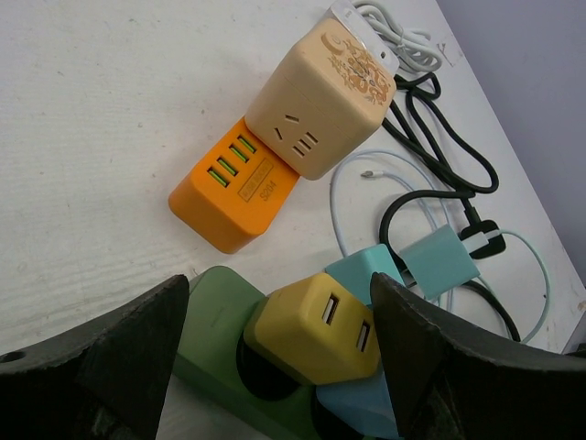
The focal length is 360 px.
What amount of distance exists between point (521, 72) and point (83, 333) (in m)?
0.734

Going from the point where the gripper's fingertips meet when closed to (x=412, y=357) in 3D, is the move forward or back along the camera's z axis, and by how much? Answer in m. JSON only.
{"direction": "back", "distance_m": 0.049}

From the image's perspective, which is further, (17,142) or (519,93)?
(519,93)

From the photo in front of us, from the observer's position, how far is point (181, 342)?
14.1 cm

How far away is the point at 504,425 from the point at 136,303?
9.9cm

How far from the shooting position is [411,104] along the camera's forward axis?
40.2cm

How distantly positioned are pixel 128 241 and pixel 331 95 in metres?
0.120

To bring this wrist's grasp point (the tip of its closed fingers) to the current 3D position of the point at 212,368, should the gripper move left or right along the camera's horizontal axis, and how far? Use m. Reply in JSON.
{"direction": "left", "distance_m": 0.027}

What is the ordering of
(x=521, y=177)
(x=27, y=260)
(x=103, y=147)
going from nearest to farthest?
1. (x=27, y=260)
2. (x=103, y=147)
3. (x=521, y=177)

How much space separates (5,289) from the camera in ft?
0.454

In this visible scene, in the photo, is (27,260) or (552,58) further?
(552,58)

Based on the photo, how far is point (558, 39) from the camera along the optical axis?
56.4cm

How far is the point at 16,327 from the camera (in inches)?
5.36

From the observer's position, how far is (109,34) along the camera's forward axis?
208mm

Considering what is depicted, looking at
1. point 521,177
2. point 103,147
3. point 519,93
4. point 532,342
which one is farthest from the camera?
point 519,93

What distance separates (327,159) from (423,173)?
0.210 metres

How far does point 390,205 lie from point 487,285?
0.162m

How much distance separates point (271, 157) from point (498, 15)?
636 millimetres

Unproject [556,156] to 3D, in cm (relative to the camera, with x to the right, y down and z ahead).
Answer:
(43.1, -11.2, 59.0)

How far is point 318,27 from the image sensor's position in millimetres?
179

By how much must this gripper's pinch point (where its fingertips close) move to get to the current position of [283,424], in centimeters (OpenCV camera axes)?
(0.2, 6.2, 0.3)

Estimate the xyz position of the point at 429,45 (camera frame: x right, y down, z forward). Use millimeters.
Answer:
(155, -210, 420)

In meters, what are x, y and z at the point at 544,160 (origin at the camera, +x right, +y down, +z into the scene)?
(0.419, -0.106, 0.603)

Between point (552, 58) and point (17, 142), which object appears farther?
point (552, 58)

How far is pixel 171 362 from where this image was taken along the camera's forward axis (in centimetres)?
12.7

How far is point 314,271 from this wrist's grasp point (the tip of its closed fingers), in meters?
0.091

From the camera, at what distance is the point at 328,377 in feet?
0.455
